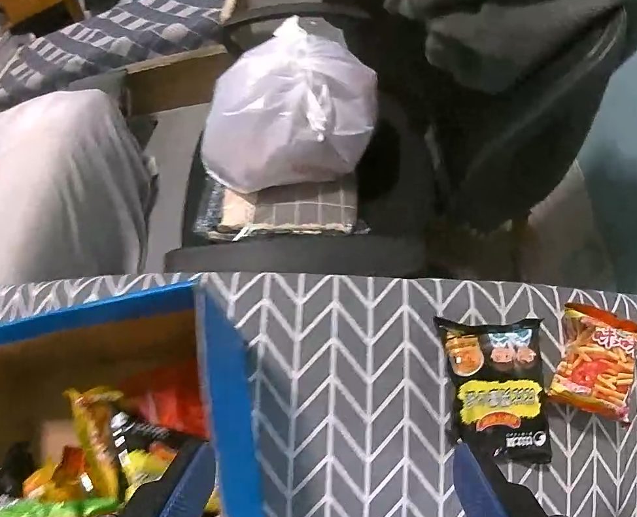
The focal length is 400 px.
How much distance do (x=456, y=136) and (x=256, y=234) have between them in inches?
11.77

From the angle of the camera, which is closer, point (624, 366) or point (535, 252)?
point (624, 366)

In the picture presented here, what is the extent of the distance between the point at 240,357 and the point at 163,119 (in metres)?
1.44

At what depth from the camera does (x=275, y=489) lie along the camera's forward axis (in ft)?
0.80

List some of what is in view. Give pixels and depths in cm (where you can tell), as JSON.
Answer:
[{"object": "blue-walled cardboard box", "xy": [237, 421]}, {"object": "dark garment", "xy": [518, 48], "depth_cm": 30.9}, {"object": "white plastic bag", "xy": [292, 107], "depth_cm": 51.3}, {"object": "orange-red snack bag", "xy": [598, 363], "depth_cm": 23.0}, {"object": "black snack bag", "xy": [496, 388], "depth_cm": 24.5}, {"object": "grey chevron table", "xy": [367, 421], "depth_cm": 26.4}]

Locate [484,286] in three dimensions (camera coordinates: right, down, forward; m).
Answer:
(0.135, 0.019, 0.308)

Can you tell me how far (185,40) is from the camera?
116.1 cm

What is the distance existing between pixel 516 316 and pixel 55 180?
962 mm

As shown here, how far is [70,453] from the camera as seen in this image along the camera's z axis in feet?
0.70

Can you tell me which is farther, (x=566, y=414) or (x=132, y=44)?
(x=132, y=44)

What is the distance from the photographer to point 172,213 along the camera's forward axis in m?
1.22

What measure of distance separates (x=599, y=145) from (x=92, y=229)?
3.872ft

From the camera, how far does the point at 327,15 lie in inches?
25.42

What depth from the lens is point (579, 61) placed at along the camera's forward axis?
0.861ft

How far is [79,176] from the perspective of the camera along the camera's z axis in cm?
86.9

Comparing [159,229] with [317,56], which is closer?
[317,56]

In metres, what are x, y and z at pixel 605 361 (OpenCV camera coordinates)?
(0.206, 0.063, 0.227)

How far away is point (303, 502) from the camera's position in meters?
0.24
